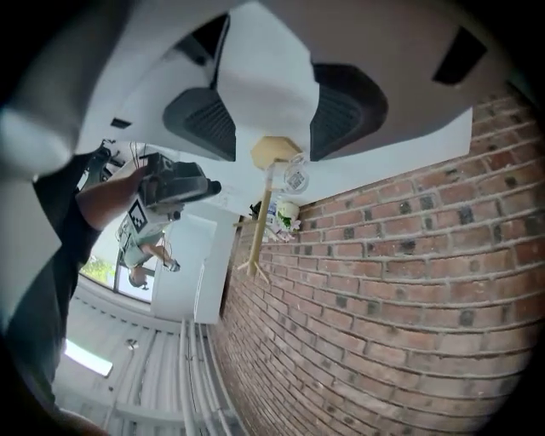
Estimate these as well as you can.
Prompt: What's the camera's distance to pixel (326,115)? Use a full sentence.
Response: The depth of pixel (326,115) is 6.9 cm.

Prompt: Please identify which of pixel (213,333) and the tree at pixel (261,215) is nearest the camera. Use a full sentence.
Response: Between pixel (213,333) and the tree at pixel (261,215), the one closer to the camera is the tree at pixel (261,215).

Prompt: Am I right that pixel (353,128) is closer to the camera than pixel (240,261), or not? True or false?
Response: true

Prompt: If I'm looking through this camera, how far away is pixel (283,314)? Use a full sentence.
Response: Pixel (283,314) lies at roughly 54.6 cm from the camera.

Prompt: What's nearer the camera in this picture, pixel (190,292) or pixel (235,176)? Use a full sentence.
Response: Looking at pixel (190,292) and pixel (235,176), what sits nearer the lens is pixel (235,176).

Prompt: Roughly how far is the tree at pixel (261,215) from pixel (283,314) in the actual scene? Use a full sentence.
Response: The straight-line distance between the tree at pixel (261,215) and pixel (283,314) is 53.3 cm.

